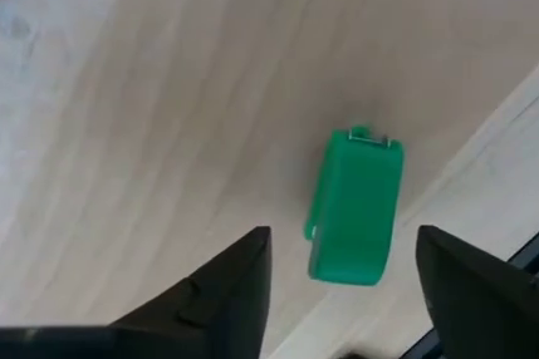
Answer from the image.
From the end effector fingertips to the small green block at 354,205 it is 1.4 cm.
